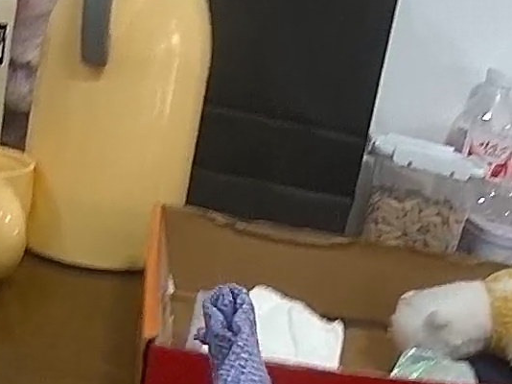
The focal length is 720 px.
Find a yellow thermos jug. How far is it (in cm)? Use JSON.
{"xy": [127, 36], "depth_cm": 49.9}
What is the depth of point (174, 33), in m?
0.520
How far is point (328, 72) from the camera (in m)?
0.665
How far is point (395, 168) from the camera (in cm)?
68.2
